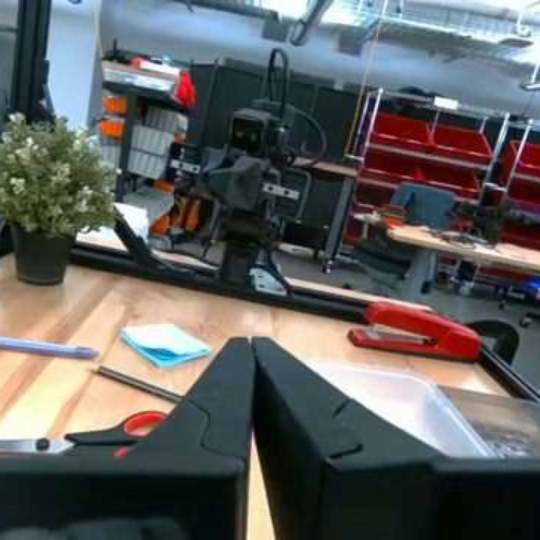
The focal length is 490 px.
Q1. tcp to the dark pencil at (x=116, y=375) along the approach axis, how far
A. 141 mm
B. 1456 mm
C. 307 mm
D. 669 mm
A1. C

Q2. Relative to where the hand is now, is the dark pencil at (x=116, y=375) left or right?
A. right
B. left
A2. B

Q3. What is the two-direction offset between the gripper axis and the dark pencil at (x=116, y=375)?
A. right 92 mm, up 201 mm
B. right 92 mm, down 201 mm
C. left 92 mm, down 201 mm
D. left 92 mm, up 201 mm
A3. C

